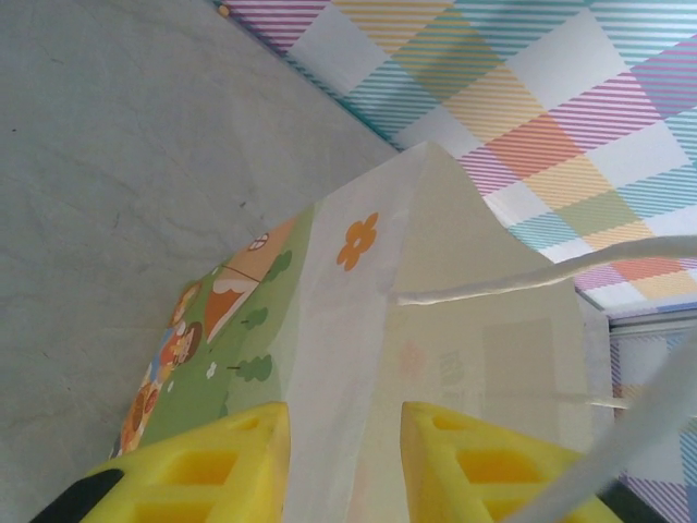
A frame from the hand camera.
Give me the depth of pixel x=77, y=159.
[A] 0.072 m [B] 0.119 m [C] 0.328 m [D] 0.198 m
[C]
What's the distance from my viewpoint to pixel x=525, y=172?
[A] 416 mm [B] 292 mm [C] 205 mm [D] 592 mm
[D]
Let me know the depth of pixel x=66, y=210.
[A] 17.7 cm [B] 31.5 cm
[B]
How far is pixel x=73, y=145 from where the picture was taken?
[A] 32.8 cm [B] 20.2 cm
[A]
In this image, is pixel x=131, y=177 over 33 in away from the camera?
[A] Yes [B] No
[B]
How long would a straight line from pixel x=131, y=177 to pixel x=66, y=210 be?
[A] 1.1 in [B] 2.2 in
[B]
